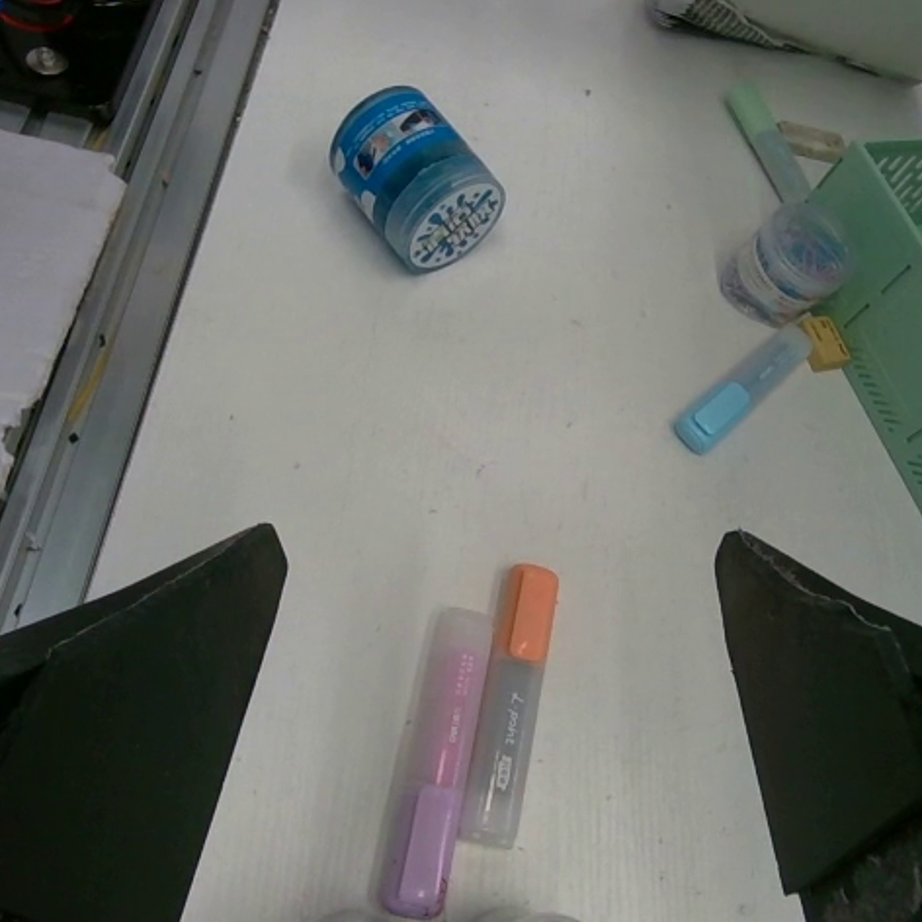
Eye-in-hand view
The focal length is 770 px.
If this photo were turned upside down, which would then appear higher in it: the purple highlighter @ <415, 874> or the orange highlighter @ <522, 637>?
The purple highlighter
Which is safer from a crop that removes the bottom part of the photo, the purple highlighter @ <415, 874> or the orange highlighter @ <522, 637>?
The orange highlighter
